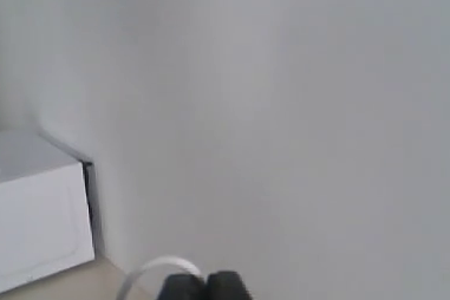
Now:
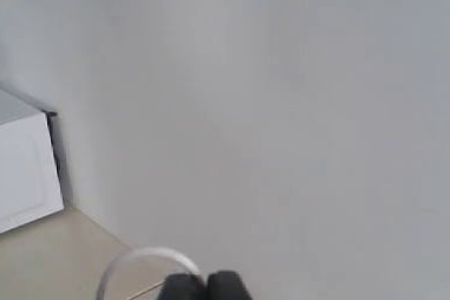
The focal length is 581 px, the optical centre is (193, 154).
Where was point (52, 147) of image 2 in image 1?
[87, 196]
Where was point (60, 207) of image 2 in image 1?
[92, 257]
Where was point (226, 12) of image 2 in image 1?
[257, 73]
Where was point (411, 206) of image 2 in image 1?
[440, 272]
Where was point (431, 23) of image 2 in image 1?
out of view
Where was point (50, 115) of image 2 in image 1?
[86, 164]
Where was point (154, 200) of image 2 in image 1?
[183, 253]
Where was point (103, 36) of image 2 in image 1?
[140, 91]
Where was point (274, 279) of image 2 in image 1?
out of view
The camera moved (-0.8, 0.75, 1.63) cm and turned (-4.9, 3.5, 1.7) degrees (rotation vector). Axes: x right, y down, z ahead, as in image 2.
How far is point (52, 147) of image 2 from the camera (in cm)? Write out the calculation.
Match in image 1: (87, 196)
Lens distortion: small
Without the rotation = (87, 196) rotated by (4.9, -3.5, -1.7) degrees = (51, 150)
Disparity in y = 150 - 147 = 3 px, too small to triangulate
Depth ≈ 133.5 cm
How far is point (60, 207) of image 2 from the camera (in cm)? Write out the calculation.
Match in image 1: (92, 257)
Lens distortion: small
Without the rotation = (92, 257) rotated by (4.9, -3.5, -1.7) degrees = (59, 211)
Disparity in y = 211 - 207 = 4 px, too small to triangulate
Depth ≈ 136.6 cm
